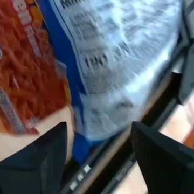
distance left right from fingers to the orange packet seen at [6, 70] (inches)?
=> Roughly 2.0 inches left for the orange packet seen at [6, 70].
